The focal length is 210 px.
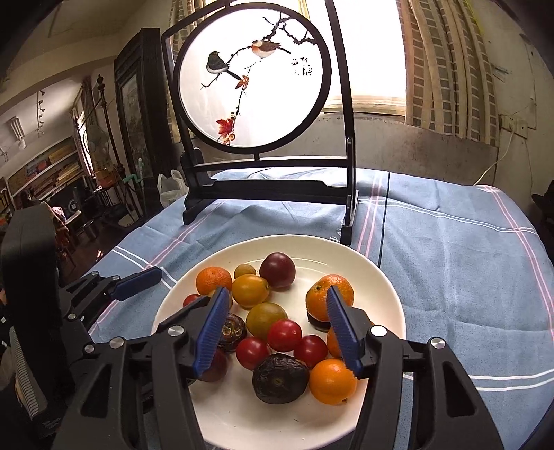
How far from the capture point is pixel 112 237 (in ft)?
6.708

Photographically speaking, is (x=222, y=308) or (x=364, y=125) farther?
(x=364, y=125)

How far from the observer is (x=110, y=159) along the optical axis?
1639 mm

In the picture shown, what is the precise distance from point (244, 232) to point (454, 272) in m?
0.344

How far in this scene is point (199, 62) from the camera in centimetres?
27.5

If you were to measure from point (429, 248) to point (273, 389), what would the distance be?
28.3 cm

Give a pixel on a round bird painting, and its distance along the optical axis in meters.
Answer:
[253,80], 0.284 meters

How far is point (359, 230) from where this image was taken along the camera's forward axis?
330mm

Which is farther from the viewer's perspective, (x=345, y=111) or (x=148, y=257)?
(x=148, y=257)

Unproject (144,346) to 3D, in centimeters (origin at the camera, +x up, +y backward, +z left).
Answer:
(-4.6, -6.7, 5.6)

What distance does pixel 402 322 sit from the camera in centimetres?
15.2

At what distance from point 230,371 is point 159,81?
66.01 inches

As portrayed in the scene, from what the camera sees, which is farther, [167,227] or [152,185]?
[152,185]

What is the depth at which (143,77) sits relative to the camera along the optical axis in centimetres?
91.4

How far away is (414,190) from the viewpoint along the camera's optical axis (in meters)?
0.402

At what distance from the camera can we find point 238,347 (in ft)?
0.555

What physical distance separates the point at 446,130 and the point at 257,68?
687 millimetres

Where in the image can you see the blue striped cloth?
(467, 277)

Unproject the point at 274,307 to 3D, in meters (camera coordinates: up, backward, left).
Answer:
(-0.067, -0.190, 0.004)

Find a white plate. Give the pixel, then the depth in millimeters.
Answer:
(381,277), 201 millimeters
